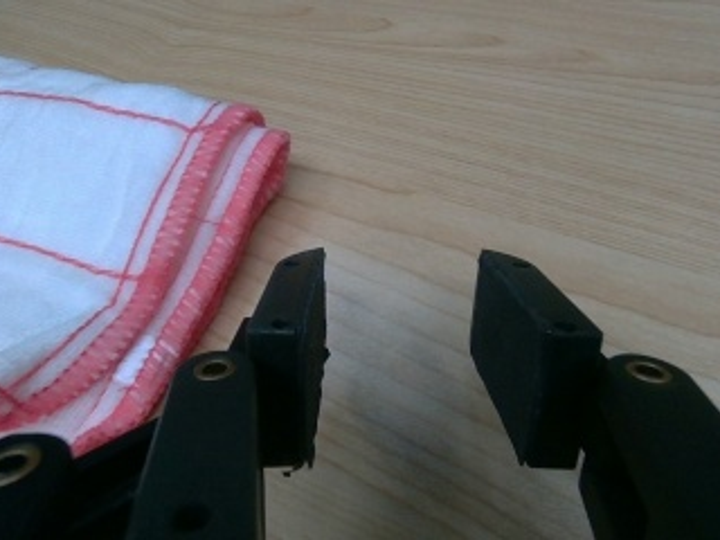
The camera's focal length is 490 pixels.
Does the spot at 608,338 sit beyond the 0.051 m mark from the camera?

Yes

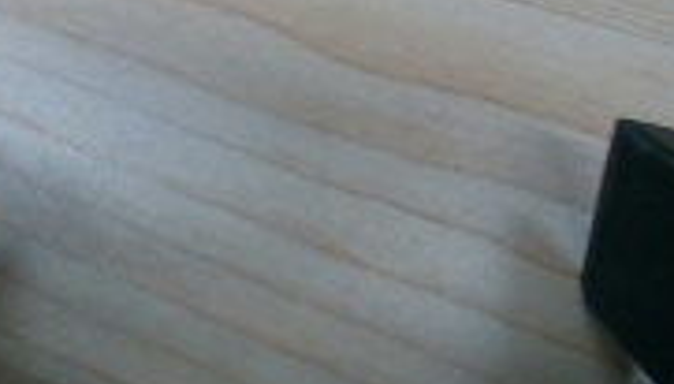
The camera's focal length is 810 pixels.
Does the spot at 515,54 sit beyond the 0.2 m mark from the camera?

No

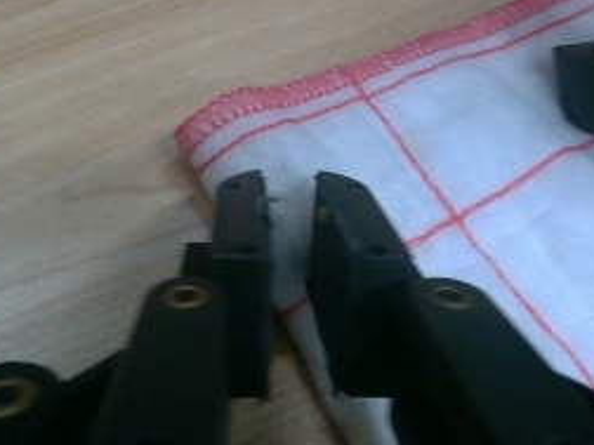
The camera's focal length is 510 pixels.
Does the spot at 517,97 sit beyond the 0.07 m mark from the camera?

Yes

